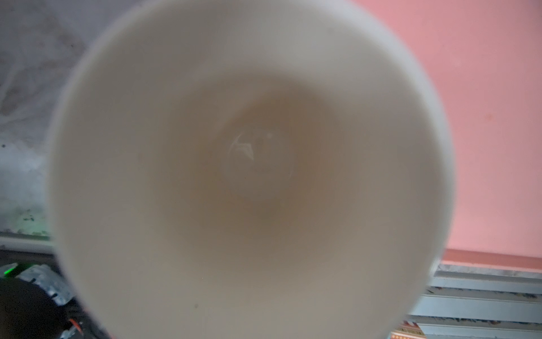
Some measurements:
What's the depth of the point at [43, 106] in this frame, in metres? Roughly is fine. 0.13 metres.
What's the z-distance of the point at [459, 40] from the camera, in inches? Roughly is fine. 5 inches.
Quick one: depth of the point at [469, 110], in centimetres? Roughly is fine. 14 centimetres.
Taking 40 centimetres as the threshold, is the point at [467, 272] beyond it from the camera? Nope.
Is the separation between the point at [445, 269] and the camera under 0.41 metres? Yep.
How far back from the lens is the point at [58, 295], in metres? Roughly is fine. 0.14 metres.
